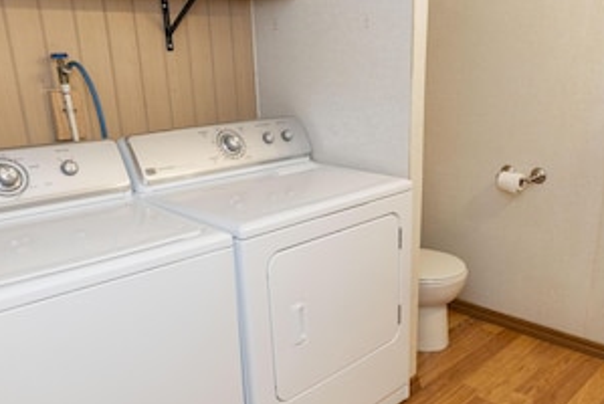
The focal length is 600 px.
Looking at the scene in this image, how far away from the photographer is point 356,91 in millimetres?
2198

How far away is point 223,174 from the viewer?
83.9 inches

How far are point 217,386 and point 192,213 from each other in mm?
486

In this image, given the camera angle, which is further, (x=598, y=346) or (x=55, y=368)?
(x=598, y=346)

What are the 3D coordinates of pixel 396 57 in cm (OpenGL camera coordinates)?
(32, 47, -204)

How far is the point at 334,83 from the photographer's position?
2263 millimetres

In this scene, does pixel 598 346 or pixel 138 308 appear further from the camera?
pixel 598 346

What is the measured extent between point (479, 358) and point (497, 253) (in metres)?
0.52

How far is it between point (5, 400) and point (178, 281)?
432 mm

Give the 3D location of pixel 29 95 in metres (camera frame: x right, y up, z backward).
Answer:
(-0.81, 0.31, -1.99)

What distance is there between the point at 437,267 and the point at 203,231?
52.5 inches

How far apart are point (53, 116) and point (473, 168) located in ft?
5.76

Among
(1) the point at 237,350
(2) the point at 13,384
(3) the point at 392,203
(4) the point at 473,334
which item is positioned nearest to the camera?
(2) the point at 13,384

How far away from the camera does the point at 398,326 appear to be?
2154 mm

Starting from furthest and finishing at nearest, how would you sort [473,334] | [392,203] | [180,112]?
1. [473,334]
2. [180,112]
3. [392,203]

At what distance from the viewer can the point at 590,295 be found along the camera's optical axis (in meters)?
2.48

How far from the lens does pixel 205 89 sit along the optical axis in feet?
7.93

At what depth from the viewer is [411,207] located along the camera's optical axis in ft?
6.86

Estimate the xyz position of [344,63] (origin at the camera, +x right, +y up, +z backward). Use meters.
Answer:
(0.16, 0.48, -2.21)

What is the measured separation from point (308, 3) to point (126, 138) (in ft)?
2.68

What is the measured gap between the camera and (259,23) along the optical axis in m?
2.49

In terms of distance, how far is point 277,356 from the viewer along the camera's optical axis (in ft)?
5.72

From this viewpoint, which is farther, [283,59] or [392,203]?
[283,59]
